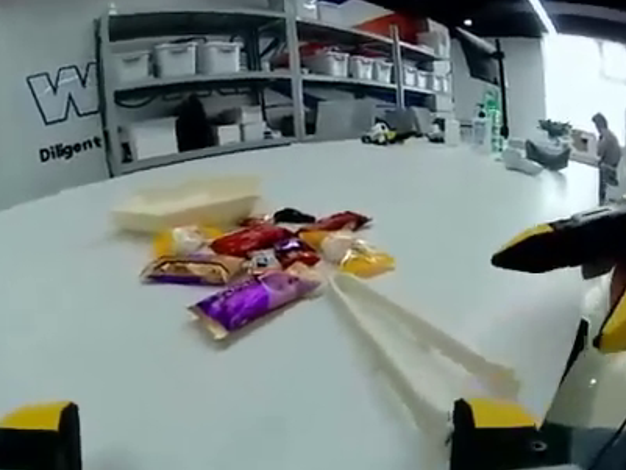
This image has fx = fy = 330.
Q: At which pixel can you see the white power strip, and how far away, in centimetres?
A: not in the image
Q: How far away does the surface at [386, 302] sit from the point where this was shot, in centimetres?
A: 21.6
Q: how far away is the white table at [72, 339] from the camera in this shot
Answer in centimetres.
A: 16.9
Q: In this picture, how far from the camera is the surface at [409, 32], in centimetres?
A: 402.3
